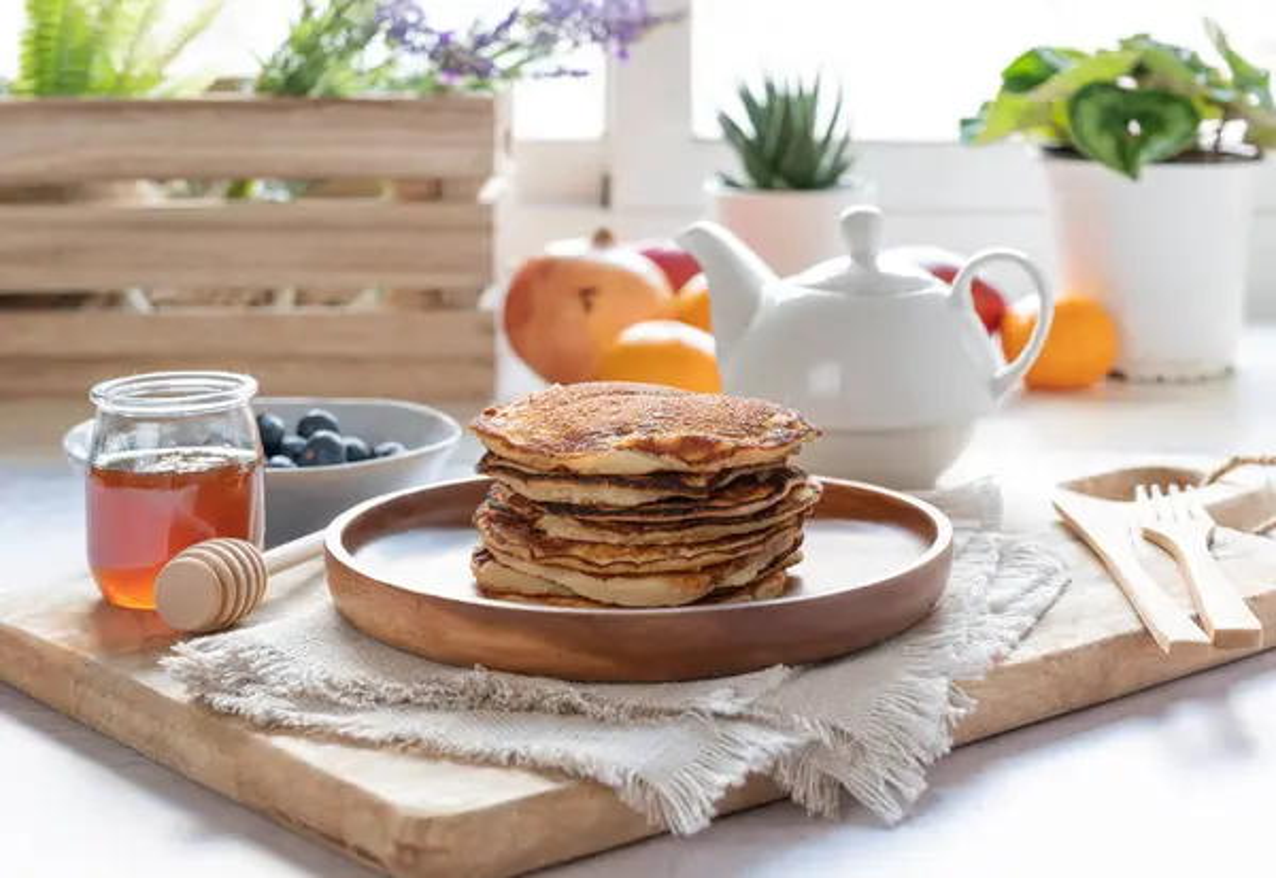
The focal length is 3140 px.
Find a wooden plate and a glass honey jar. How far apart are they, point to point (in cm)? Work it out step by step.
Wooden plate: pixel (619, 645), depth ~ 106.9 cm
Glass honey jar: pixel (169, 475), depth ~ 118.4 cm
Offset across the image ~ 17.9 cm
Depth offset = 118.4 - 106.9 = 11.5 cm
Distance = sqrt(offset across the image**2 + depth offset**2) = sqrt(17.9**2 + 11.5**2) = 21.3 cm
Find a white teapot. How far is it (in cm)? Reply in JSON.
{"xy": [864, 351], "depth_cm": 132.0}
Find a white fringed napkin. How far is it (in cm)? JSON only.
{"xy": [662, 723], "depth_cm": 104.3}
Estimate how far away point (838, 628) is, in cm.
109.2
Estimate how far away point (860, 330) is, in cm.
132.2
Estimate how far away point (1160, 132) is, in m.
1.66
